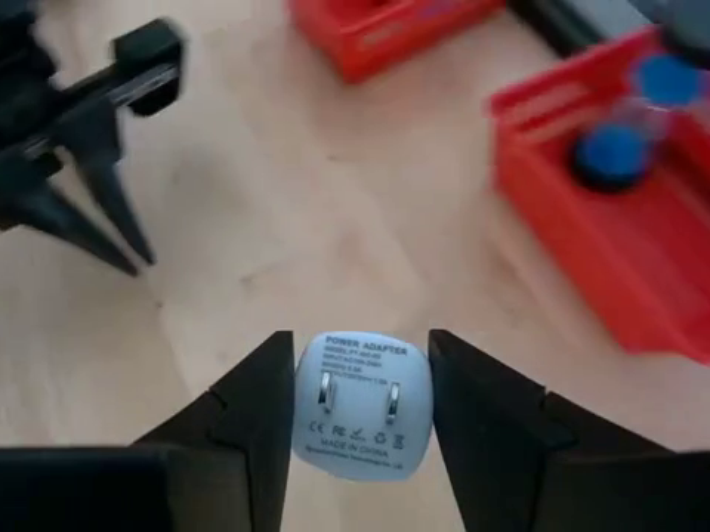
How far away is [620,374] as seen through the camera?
24.5 cm

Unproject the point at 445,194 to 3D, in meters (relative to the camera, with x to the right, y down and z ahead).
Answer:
(0.053, -0.042, 0.288)

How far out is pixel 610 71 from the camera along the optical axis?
0.866ft

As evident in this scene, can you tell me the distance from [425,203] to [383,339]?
0.20 meters

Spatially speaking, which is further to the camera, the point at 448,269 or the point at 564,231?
the point at 448,269

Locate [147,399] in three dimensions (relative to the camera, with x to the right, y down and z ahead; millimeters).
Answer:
(-108, 70, 240)

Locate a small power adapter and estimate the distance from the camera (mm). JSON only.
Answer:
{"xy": [364, 399], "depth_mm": 92}

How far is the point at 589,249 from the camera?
0.739 ft

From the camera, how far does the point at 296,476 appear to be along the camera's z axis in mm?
226

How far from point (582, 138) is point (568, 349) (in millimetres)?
121

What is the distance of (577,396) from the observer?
0.24 m

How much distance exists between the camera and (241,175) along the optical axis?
0.29 m

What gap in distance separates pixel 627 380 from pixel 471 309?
0.263 feet

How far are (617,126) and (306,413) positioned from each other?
250 mm

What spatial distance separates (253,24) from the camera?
0.35m

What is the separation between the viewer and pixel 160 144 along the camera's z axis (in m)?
0.30

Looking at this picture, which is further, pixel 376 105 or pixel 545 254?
pixel 376 105

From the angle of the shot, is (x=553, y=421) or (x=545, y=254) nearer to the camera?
(x=553, y=421)
